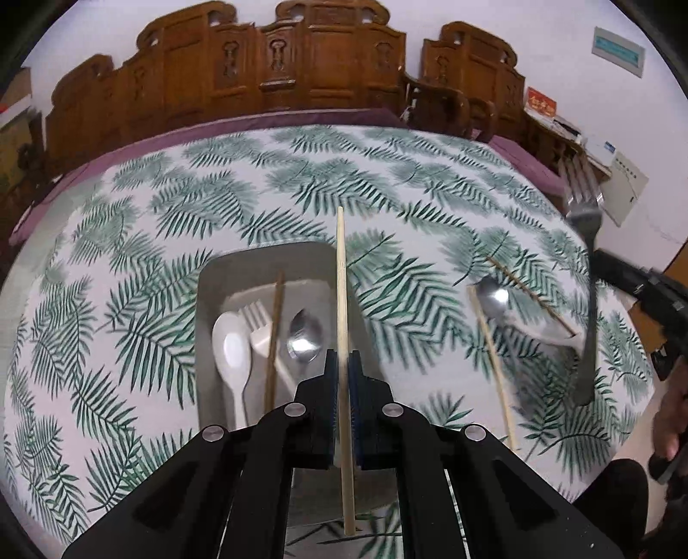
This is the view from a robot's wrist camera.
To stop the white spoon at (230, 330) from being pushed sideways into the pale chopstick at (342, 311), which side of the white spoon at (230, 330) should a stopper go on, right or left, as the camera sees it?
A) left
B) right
B) right
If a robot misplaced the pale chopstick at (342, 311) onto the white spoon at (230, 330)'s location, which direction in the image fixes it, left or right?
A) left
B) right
B) right
